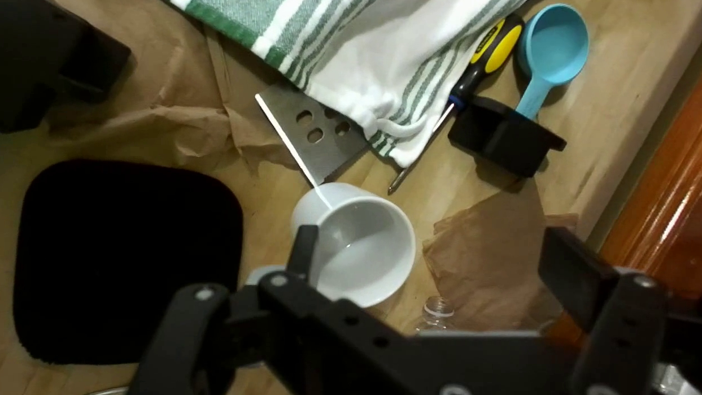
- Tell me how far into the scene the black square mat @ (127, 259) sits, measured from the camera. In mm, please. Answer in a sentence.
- It's about 326 mm away.
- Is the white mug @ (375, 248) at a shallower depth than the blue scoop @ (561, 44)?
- Yes
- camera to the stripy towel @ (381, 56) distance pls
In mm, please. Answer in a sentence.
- The stripy towel @ (381, 56) sits about 354 mm away.
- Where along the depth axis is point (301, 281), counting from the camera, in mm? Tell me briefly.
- Approximately 116 mm.
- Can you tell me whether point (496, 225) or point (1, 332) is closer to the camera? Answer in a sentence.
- Point (1, 332) is in front.
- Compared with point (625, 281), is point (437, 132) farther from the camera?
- Yes
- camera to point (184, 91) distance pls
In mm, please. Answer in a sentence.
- Point (184, 91) sits about 317 mm away.
